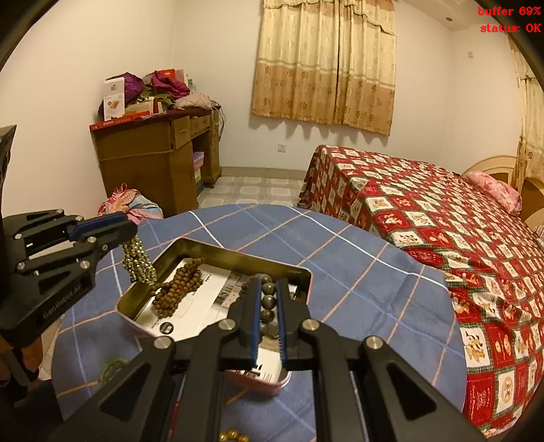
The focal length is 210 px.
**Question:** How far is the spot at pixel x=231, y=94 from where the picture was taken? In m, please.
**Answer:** Around 1.753m.

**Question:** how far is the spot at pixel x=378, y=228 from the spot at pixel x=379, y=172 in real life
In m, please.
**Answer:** Approximately 0.471m.

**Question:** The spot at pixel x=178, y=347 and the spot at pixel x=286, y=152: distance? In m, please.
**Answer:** Straight line: 2.265m.

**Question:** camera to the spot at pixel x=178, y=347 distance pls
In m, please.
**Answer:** Around 0.063m.

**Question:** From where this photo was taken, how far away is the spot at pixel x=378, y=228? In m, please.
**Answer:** The camera is 0.493m from the spot at pixel x=378, y=228.

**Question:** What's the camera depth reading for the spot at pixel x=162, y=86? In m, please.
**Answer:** I'd estimate 1.037m.

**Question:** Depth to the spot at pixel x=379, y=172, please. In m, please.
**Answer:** Close to 0.818m.

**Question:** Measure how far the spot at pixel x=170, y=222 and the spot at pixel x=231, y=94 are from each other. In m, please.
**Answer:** 1.945m

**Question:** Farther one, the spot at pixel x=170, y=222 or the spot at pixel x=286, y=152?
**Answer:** Probably the spot at pixel x=286, y=152.

